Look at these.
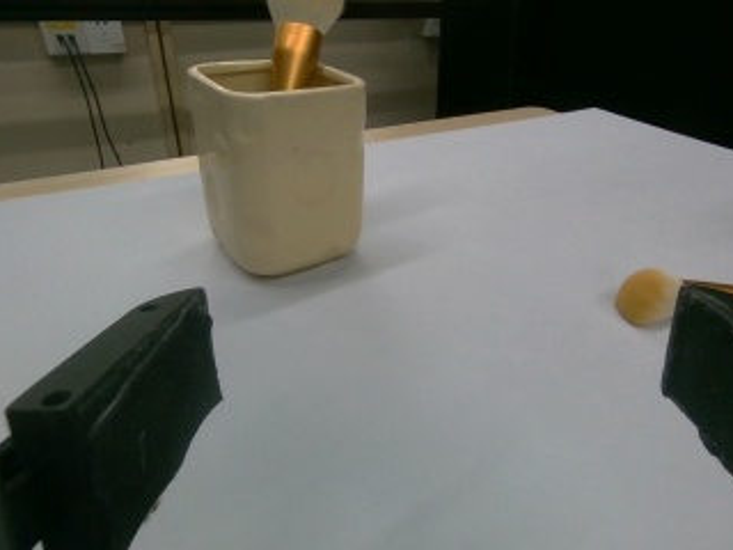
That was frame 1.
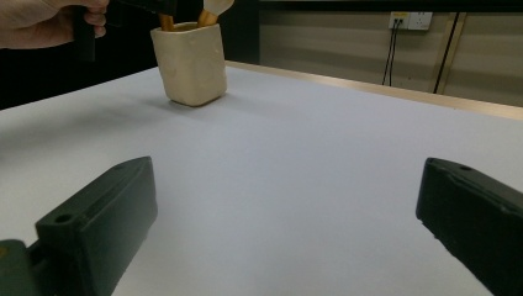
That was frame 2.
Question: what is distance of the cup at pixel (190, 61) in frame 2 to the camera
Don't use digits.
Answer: thirty-seven centimetres

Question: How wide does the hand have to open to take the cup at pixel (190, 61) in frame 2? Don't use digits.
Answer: ten centimetres

